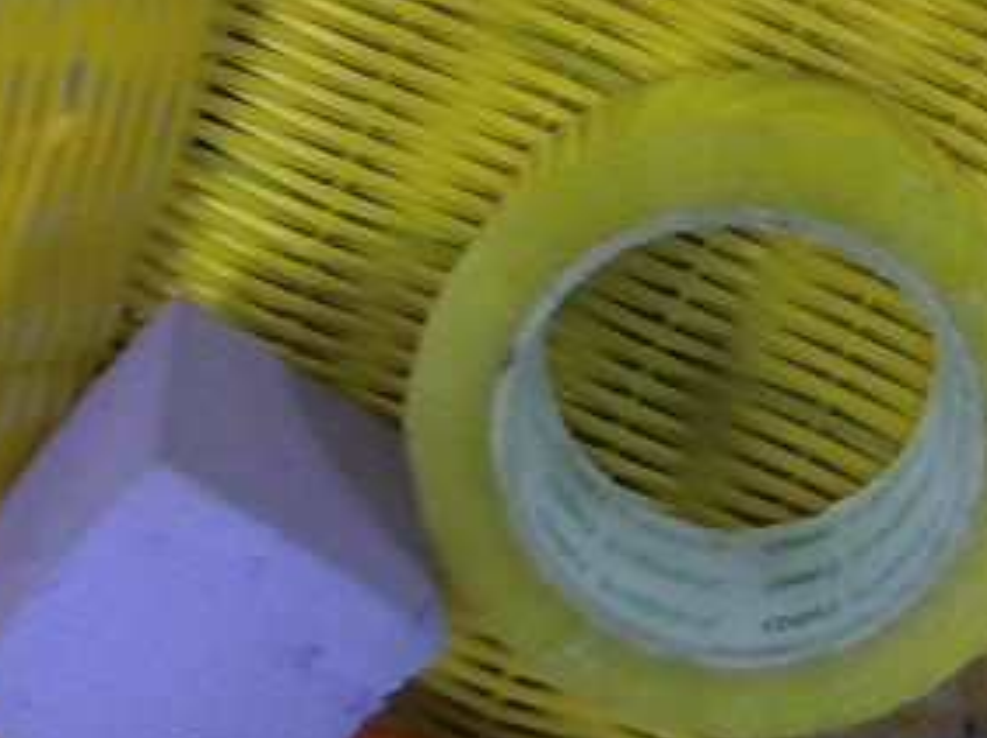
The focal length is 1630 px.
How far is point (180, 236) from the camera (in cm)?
32.3
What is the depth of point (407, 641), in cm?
27.6
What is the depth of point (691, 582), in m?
0.308
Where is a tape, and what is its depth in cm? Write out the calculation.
Location: (803, 627)
Edge pixels: (554, 676), (946, 161)
Size in pixels = √((946 − 554)² + (676 − 161)²) = 647 px
True size ≈ 11.4 cm
Depth = focal length × true size / size in pixels = 1630 × 11.4 / 647 = 28.7 cm
